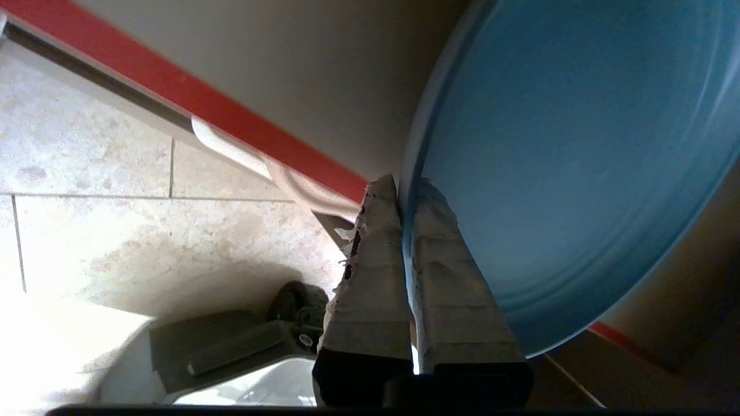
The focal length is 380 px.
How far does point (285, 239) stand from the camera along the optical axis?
70.2 cm

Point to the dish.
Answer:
(578, 149)

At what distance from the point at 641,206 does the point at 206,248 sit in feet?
1.99

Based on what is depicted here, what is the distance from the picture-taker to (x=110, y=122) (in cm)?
49.3

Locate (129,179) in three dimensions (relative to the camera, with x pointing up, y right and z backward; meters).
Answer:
(0.048, -0.344, -0.534)

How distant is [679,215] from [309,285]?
1.890ft

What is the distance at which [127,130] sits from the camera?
0.51m

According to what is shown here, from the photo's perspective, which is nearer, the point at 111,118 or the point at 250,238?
the point at 111,118

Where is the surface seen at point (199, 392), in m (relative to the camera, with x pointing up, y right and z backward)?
(-0.226, -0.214, -0.470)

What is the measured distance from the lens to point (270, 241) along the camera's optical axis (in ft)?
2.26

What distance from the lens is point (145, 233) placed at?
1.895 ft

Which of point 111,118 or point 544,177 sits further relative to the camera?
point 111,118

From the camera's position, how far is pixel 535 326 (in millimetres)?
219

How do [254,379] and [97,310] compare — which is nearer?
[254,379]

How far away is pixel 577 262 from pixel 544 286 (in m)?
0.03

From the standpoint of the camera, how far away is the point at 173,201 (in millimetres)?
576

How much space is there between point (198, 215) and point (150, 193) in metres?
0.08

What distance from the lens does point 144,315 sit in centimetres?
63.5
